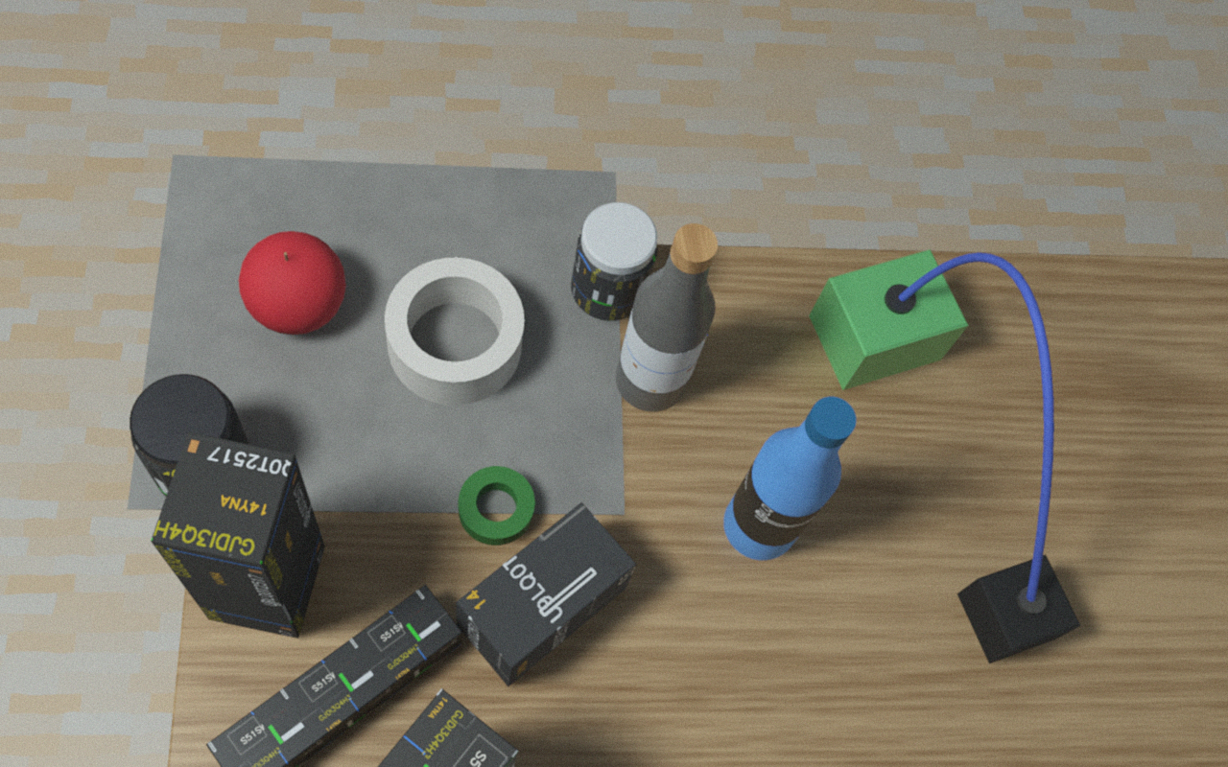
- Taking 410 cm as the threshold, is the surface at (122, 84) beyond it from the camera?
- no
- Camera-to-bottle located at (669, 324) range? Use centimetres.
- 96 cm
- Tell me the distance from the camera to the surface at (773, 501). Use centimetres.
- 94 cm
- Which is farther from the spot the photo was taken from, the box located at (544, 593) or the surface at (981, 148)?
- the surface at (981, 148)
- Please tell me the depth of the surface at (528, 590) as seen from the camera. Use centimetres.
- 96 cm
- What distance is there between the box located at (544, 593) and the bottle located at (669, 324)? Use centimetres.
- 21 cm
- The surface at (601, 157) is how far from the camera? Use centimetres.
- 217 cm
- depth of the surface at (314, 599)
Use centimetres.
- 101 cm
